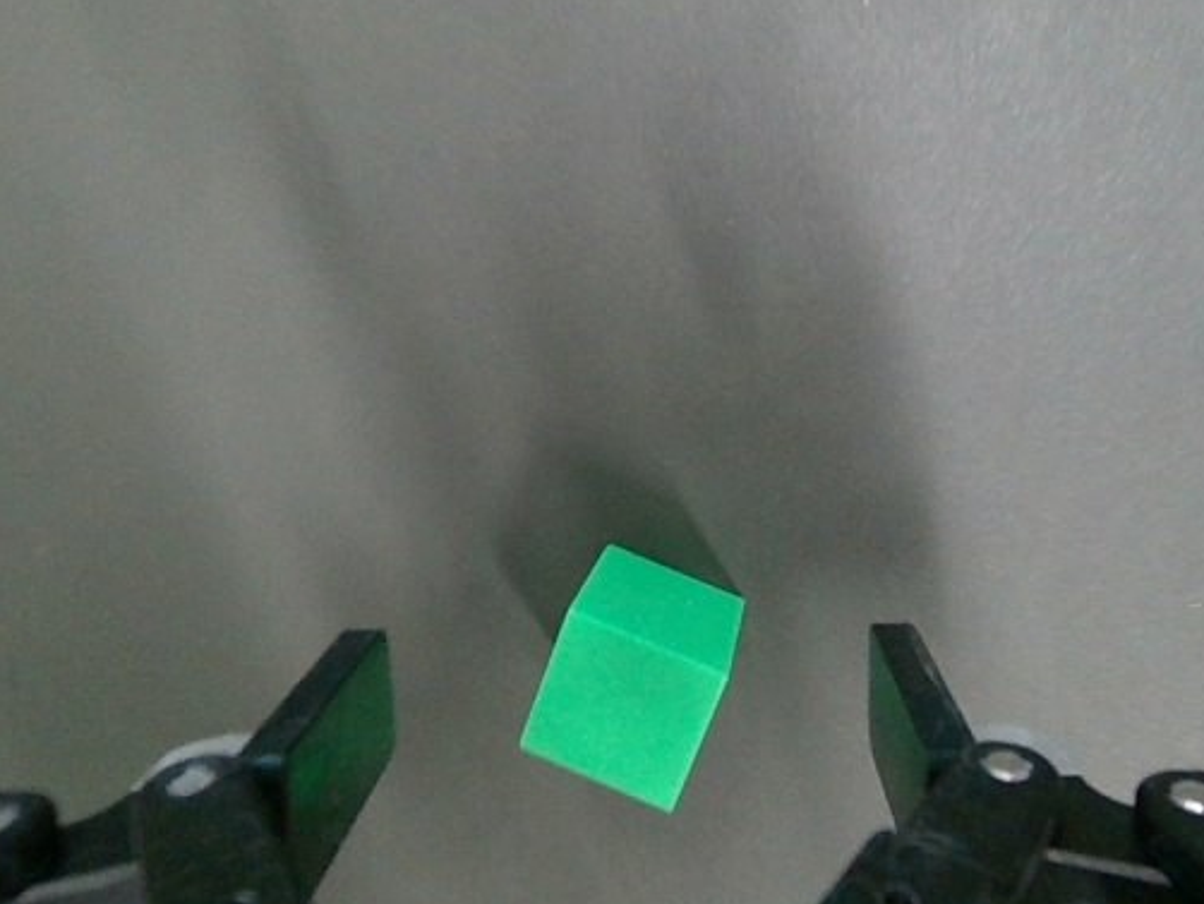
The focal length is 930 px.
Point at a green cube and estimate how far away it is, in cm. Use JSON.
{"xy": [631, 684], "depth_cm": 19.0}
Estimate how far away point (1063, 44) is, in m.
0.19
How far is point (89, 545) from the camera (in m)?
0.24
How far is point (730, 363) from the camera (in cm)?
21.3
